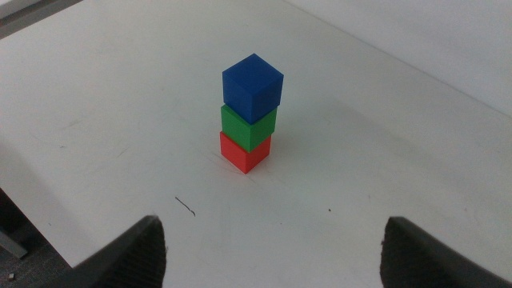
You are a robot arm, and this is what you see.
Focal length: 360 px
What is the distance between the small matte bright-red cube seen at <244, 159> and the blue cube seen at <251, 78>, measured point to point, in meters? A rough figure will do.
About 0.13 m, straight-line.
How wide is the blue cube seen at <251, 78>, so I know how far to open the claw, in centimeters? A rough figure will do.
It measures about 7 cm.
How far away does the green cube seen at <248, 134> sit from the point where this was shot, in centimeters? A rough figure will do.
About 43 cm from the camera.
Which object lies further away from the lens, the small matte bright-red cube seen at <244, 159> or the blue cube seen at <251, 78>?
The small matte bright-red cube is the more distant one.
